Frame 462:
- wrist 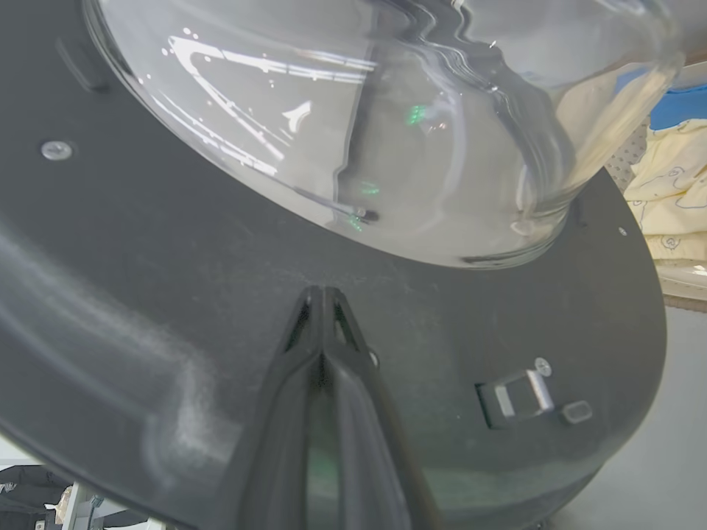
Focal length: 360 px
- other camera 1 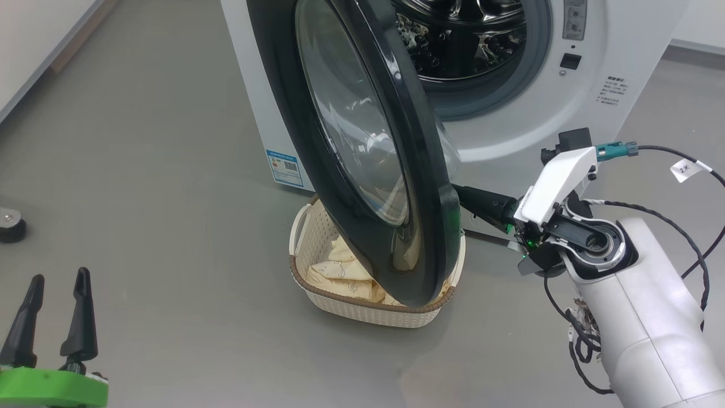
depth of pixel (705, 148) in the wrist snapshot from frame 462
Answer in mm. About 372 mm.
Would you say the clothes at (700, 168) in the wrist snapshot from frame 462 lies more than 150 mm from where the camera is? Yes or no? Yes.
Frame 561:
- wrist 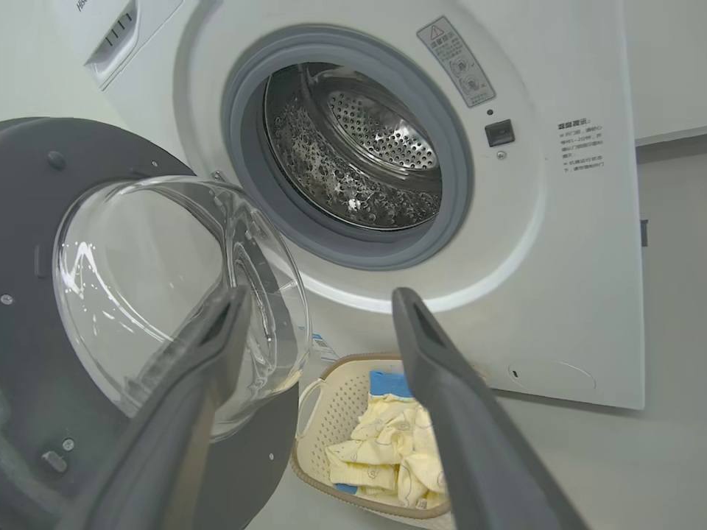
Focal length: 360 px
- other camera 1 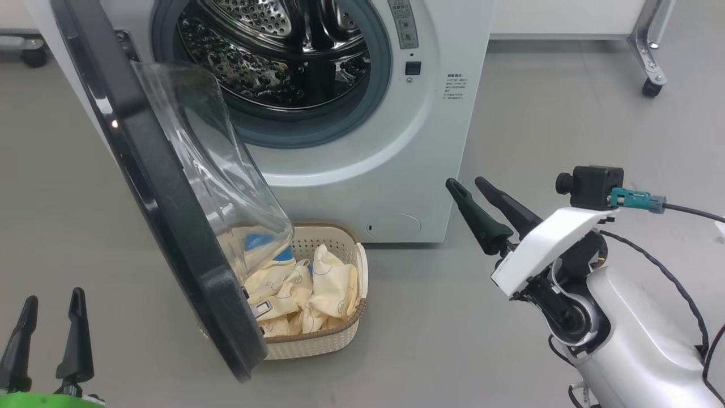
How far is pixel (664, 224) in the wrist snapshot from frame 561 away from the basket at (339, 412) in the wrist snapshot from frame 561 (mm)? ~708 mm
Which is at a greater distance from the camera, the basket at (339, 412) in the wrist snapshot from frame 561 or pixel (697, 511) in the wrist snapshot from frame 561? Probably the basket at (339, 412) in the wrist snapshot from frame 561.
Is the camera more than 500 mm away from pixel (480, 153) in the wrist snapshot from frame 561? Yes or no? No.
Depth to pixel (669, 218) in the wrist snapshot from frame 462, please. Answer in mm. Roughly 382 mm from the viewpoint.
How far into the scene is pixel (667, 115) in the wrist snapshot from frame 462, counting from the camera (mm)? 411 mm or so.
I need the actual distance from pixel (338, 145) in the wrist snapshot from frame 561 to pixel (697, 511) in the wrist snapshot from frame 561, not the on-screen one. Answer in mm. Looks like 756 mm.
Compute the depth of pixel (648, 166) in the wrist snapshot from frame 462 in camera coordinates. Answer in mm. Estimated at 434 mm.
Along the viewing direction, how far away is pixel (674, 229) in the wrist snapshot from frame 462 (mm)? I'd estimate 378 mm.
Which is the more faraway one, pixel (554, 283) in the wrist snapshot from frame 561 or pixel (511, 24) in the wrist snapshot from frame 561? My answer is pixel (554, 283) in the wrist snapshot from frame 561.
